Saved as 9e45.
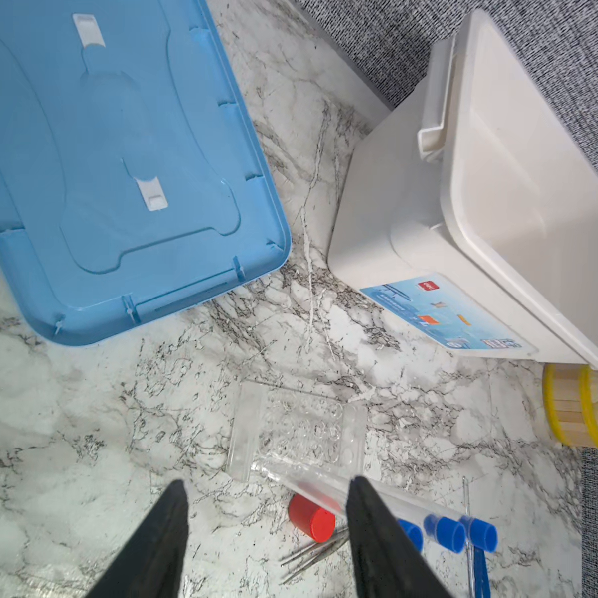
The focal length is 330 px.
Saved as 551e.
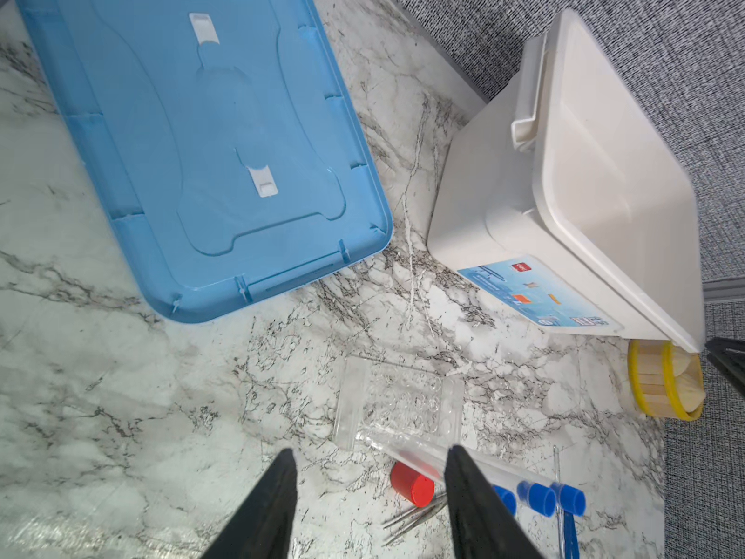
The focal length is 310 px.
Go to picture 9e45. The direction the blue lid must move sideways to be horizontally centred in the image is right.
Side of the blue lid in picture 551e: left.
